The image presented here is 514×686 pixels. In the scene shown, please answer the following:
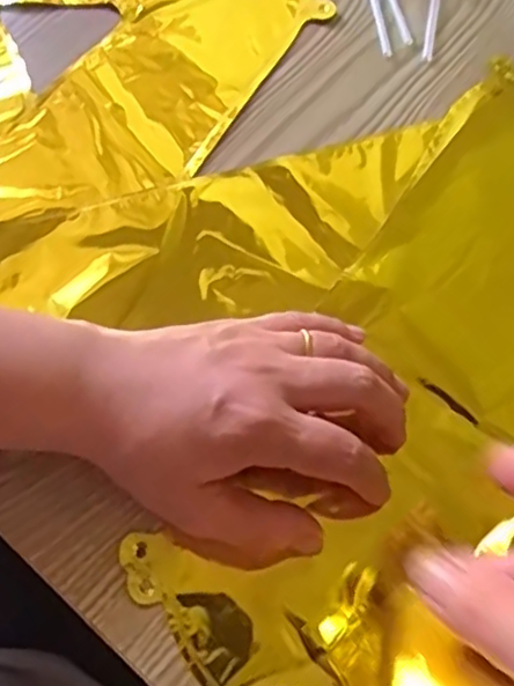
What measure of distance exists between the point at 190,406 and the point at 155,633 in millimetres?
93

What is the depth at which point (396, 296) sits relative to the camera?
0.37m

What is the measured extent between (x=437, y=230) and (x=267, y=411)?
0.16m

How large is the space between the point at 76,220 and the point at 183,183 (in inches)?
2.38

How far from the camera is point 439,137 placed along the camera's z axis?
16.28 inches

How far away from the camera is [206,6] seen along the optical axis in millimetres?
443

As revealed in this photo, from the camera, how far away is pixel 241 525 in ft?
1.01

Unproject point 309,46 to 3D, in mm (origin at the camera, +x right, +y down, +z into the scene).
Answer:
(32, -182, 436)

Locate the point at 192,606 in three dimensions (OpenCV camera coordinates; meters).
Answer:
(-0.027, 0.106, 0.316)

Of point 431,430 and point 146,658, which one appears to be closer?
point 146,658

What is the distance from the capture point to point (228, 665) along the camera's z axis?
1.016 ft

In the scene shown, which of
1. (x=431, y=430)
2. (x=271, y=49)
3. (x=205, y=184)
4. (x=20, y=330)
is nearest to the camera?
(x=20, y=330)

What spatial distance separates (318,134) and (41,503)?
24.3 centimetres

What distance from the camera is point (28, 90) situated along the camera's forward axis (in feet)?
1.34

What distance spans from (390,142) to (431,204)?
0.149ft

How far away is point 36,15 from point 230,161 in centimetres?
16.5

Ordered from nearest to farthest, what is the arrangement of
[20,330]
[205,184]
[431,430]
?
[20,330] → [431,430] → [205,184]

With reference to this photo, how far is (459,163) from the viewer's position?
0.41 metres

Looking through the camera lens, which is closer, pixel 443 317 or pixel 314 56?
pixel 443 317

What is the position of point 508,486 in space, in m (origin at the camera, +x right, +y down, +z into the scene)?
(0.086, 0.048, 0.271)

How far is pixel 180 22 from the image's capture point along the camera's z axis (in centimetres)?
43.6

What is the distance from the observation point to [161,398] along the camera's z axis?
29.6 centimetres

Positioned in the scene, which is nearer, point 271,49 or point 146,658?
point 146,658
